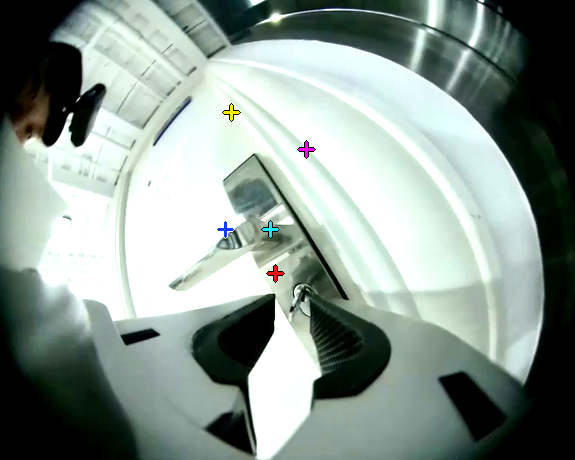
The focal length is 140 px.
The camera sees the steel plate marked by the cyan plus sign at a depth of 0.13 m.
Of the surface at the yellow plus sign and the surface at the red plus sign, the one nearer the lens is the surface at the red plus sign.
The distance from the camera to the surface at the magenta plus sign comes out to 0.13 m.
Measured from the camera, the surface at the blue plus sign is 0.19 m away.
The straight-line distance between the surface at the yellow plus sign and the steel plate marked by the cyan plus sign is 0.30 m.
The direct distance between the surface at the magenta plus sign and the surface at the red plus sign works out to 0.14 m.
